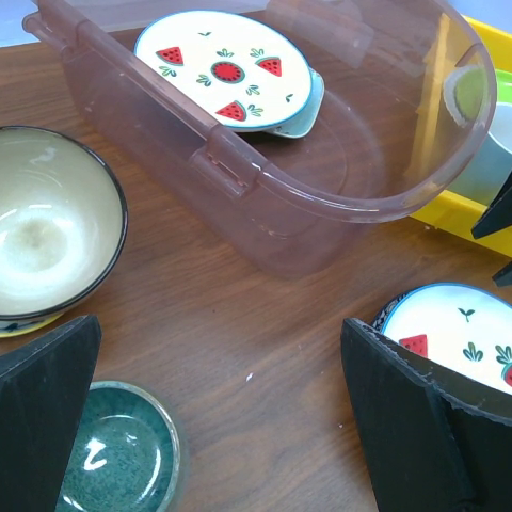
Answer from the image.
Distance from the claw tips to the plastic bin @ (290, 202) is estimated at 14 centimetres.
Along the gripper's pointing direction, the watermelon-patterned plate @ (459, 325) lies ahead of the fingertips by 13 centimetres.
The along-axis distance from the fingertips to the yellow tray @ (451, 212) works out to 25 centimetres.
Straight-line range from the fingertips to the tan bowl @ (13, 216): 22 centimetres.
